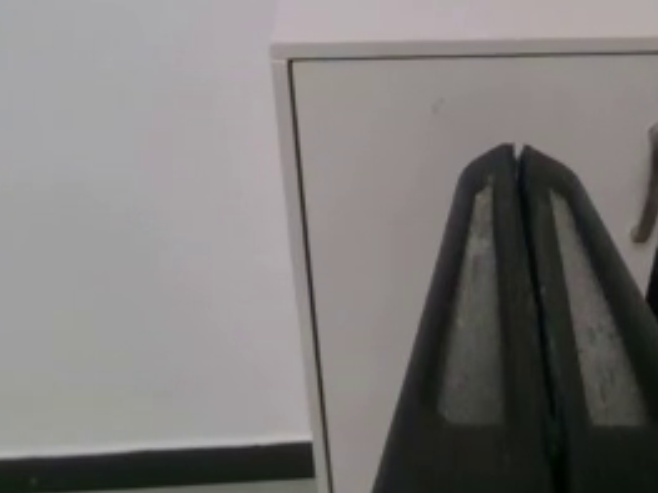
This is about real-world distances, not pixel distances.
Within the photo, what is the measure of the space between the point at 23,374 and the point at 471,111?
2.242 ft

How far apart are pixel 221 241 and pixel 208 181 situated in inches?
2.83

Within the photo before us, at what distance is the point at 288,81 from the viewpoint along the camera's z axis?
0.430 m

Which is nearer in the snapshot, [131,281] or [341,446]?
[341,446]

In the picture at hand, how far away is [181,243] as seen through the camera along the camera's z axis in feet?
2.754

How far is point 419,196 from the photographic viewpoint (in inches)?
19.09

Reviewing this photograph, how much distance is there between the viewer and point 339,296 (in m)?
0.530

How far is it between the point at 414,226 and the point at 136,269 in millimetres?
437

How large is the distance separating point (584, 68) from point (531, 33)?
0.037 meters

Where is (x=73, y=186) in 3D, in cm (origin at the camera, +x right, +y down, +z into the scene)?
(-23.3, -5.7, 80.0)

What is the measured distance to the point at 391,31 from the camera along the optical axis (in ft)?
1.413

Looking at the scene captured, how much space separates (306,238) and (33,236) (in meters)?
0.431

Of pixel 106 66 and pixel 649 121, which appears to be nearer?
pixel 649 121

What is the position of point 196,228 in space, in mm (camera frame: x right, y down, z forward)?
(-126, -18, 828)

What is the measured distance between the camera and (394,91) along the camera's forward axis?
441 millimetres

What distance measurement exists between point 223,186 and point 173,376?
10.61 inches

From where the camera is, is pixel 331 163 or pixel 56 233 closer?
pixel 331 163

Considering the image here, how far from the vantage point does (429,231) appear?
501 mm

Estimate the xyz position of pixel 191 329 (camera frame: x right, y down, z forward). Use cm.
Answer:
(-14.3, 8.8, 91.1)

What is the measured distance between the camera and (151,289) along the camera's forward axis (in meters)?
0.878

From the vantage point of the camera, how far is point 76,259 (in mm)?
853
